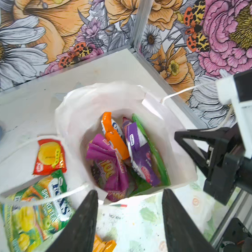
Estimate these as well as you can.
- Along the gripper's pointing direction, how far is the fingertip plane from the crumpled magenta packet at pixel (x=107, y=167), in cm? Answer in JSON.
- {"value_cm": 19.8}
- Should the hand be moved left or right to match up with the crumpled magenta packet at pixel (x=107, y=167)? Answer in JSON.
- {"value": "left"}
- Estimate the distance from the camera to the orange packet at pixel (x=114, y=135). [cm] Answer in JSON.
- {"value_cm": 36.1}
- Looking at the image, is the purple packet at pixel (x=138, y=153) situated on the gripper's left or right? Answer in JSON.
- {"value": "right"}
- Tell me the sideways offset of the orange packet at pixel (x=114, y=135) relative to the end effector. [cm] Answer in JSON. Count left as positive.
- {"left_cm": 3.6}
